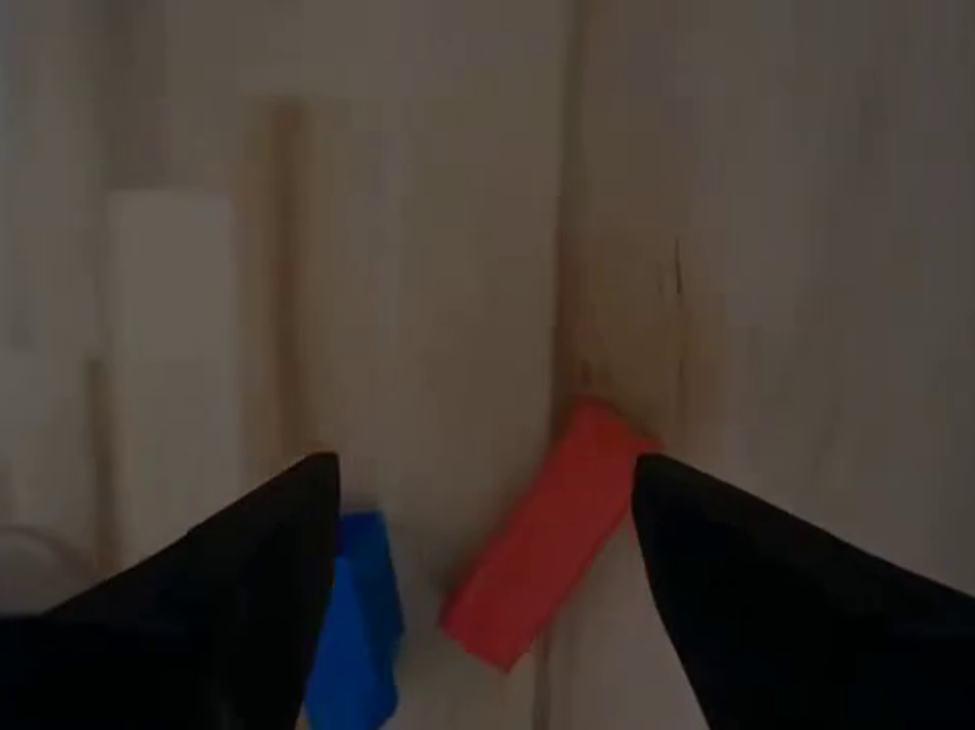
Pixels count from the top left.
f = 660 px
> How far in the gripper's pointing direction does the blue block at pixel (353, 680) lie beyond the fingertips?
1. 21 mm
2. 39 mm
2. 39 mm
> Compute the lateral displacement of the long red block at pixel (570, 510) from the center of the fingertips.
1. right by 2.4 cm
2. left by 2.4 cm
1. right by 2.4 cm
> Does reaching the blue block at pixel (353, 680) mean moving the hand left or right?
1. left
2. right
1. left
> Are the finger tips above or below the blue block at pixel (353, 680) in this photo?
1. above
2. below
1. above
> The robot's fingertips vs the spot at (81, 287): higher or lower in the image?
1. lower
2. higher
1. lower
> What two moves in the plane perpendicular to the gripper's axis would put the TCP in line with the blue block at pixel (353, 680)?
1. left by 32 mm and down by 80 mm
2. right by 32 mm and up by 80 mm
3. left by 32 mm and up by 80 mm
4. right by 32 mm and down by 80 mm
1. left by 32 mm and down by 80 mm
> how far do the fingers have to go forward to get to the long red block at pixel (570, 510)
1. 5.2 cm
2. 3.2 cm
1. 5.2 cm
